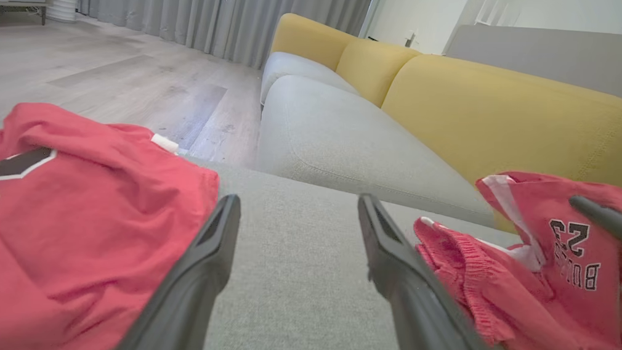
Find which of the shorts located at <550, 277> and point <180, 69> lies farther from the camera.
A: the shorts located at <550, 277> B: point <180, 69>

B

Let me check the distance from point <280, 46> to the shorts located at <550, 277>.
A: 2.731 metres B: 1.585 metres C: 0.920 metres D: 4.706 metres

A

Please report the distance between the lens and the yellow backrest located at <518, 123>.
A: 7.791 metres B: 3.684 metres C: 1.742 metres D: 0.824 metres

D

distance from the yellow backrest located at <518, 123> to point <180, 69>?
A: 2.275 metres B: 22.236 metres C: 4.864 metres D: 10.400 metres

A

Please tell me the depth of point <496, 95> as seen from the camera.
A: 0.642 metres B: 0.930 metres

B

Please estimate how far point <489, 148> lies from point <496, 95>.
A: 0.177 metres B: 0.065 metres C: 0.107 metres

A

